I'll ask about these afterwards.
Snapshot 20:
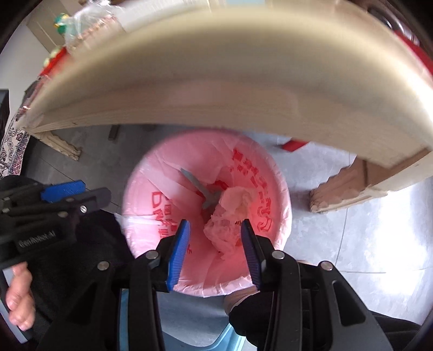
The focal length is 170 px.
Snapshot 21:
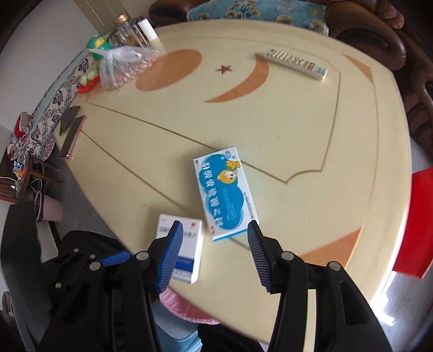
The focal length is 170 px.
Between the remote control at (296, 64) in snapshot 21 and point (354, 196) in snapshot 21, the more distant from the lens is the remote control at (296, 64) in snapshot 21.
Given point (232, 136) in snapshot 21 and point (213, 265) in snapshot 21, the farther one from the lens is point (232, 136) in snapshot 21.
